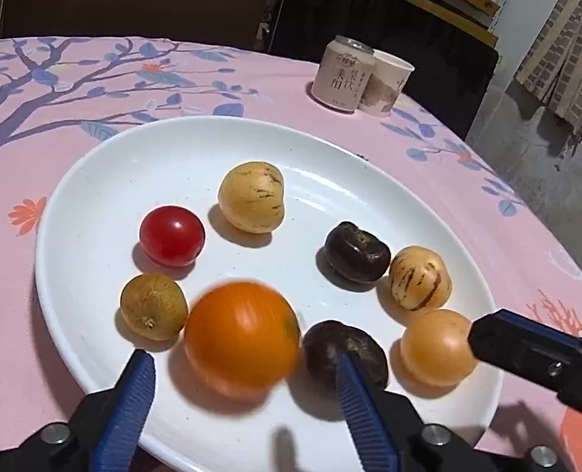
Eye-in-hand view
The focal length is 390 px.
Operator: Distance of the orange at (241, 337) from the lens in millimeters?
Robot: 128 millimeters
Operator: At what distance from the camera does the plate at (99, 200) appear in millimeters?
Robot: 187 millimeters
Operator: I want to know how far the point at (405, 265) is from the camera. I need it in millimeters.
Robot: 213 millimeters
